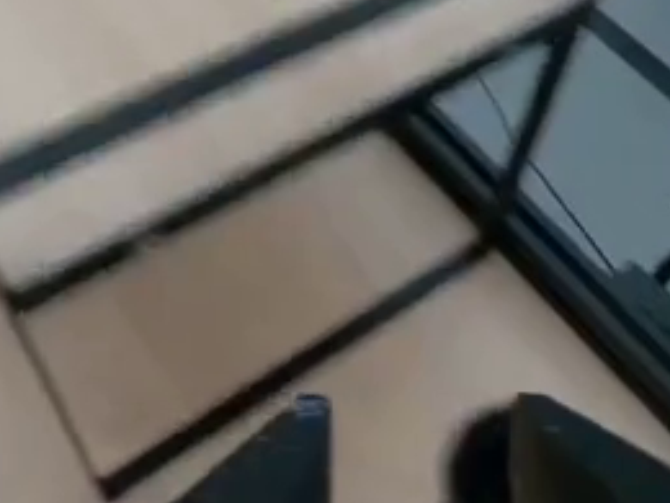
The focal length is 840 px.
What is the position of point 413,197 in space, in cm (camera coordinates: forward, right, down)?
(40.7, 3.8, -2.6)

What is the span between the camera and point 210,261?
14.75 inches

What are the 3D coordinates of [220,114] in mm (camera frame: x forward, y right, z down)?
(228, -31, -37)

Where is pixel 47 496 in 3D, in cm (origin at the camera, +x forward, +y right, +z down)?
(31.0, -10.9, 9.3)

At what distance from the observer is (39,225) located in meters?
0.202

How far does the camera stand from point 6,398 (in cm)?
33.0

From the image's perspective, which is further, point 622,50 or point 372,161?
point 622,50

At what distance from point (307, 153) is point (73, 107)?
0.064m

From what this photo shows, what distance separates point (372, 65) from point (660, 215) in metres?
1.418

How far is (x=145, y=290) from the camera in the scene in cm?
36.3

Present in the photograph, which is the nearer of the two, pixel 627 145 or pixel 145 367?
pixel 145 367

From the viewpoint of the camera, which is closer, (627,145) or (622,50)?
(627,145)

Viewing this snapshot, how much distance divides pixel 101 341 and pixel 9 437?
53 millimetres

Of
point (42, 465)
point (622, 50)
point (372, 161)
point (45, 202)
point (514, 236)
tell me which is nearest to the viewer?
point (45, 202)

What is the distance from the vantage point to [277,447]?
0.085 meters

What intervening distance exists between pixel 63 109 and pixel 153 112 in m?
0.054

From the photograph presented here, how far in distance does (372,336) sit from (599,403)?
4.02 inches

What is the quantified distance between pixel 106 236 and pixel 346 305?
179mm

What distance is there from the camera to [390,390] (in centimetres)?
34.8

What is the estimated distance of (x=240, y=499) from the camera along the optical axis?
7.3 centimetres

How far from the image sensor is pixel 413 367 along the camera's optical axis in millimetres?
356

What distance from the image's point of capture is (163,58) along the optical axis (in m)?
0.238

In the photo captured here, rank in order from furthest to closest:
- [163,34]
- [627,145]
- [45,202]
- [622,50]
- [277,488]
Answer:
1. [622,50]
2. [627,145]
3. [163,34]
4. [45,202]
5. [277,488]
